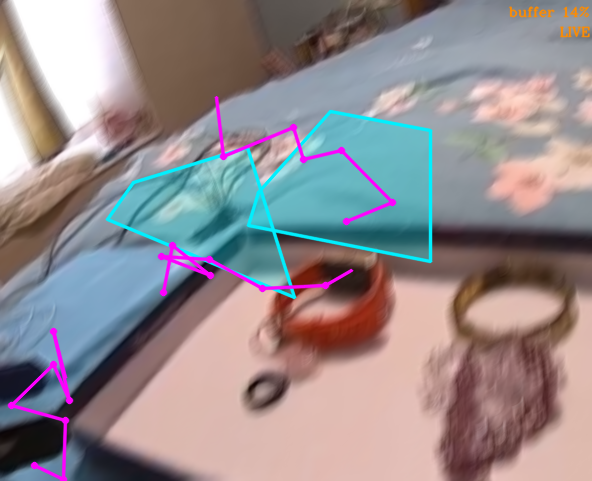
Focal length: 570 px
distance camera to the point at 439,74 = 91.3 centimetres.
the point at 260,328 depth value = 33.2 centimetres.
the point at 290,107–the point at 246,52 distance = 186.0 centimetres.
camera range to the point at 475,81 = 81.2 centimetres.
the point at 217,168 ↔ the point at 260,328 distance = 75.9 centimetres.
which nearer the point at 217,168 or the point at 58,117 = The point at 217,168.
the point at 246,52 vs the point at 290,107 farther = The point at 246,52.
